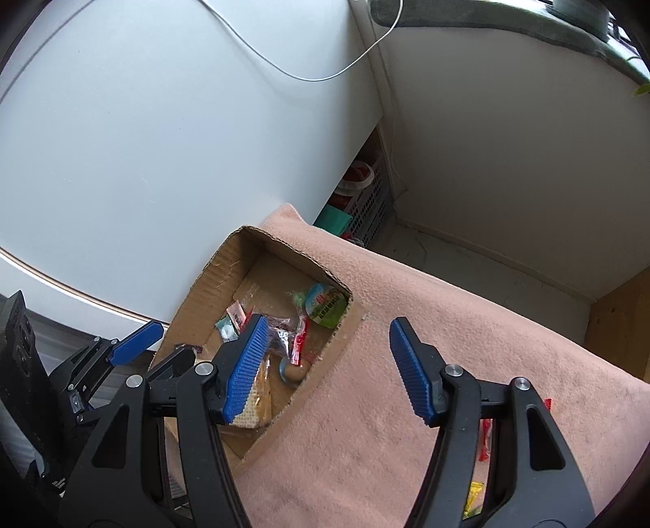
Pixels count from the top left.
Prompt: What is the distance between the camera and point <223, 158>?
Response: 272 mm

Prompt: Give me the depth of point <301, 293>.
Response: 276 mm

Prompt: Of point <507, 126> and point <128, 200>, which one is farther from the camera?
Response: Point <507, 126>

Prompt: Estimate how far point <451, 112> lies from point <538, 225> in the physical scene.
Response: 415 mm

